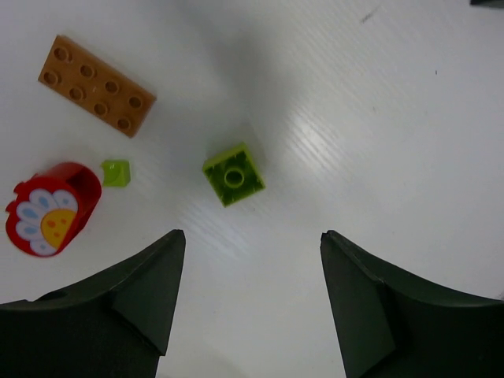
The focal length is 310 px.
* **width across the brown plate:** 3.2 centimeters
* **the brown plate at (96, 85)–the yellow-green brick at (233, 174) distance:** 10.1 centimeters
